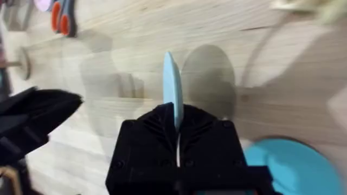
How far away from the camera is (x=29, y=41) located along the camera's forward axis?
553 mm

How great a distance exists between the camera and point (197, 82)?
0.288 m

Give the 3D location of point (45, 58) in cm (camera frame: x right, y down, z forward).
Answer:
(-34.3, -9.5, 52.1)

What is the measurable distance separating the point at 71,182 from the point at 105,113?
29.6 centimetres

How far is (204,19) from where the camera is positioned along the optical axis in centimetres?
26.3

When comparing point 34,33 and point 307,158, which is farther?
point 34,33

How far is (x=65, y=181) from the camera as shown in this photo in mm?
587

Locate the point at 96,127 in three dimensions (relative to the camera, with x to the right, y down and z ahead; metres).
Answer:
(-0.179, 0.073, 0.449)

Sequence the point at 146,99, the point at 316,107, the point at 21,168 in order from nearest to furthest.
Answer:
1. the point at 316,107
2. the point at 146,99
3. the point at 21,168

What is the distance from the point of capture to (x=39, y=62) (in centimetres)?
54.5

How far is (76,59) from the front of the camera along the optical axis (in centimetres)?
44.5

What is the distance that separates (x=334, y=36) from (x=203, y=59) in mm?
143

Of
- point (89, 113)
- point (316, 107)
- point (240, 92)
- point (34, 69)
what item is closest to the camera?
point (316, 107)

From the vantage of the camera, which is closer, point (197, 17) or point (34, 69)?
point (197, 17)

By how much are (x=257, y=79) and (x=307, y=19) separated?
7.9cm

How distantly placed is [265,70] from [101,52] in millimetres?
302

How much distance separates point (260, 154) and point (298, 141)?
0.151 ft

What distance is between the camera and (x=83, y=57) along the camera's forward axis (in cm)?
42.9

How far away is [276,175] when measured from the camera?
0.822ft

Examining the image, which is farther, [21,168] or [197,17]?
[21,168]

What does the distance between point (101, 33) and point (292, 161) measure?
37.4 centimetres

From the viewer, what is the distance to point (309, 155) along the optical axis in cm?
22.3

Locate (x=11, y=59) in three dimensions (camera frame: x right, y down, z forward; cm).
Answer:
(-52.9, -11.3, 63.9)
